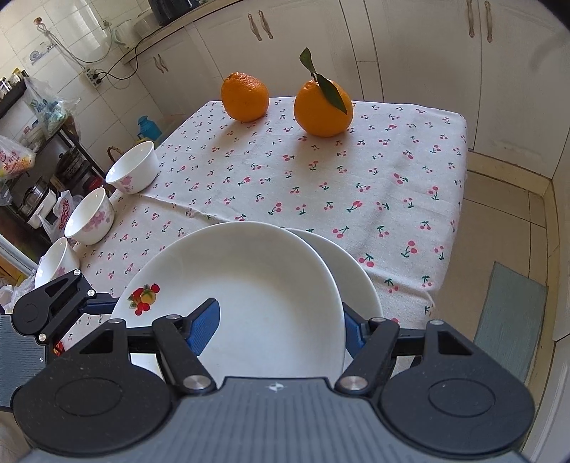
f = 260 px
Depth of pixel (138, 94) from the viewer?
About 155.0 centimeters.
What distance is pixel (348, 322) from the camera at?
I'd estimate 11.1 centimeters.
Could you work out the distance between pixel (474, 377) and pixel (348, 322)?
Just about 6.6 centimeters.
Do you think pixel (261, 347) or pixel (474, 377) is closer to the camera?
Looks like pixel (474, 377).
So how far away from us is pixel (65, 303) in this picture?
I'd say 17.4 centimeters.
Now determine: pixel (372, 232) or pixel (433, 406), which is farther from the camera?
Pixel (372, 232) lies farther out.
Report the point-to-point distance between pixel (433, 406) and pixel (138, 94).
217.1 centimeters or so.
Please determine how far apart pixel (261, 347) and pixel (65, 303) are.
My estimate is 17.8 centimeters.
